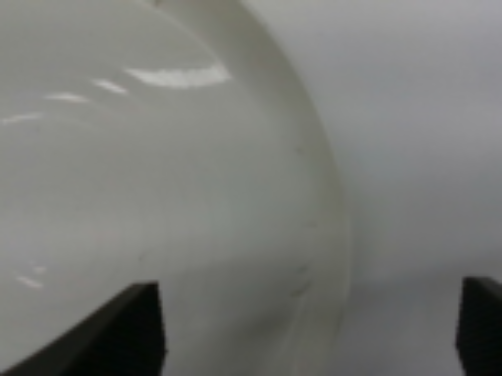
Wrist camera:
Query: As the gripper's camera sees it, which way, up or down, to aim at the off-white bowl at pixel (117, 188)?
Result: Up
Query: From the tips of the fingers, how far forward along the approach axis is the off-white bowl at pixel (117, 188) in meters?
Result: About 0.034 m
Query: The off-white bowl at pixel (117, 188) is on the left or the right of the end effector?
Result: Left
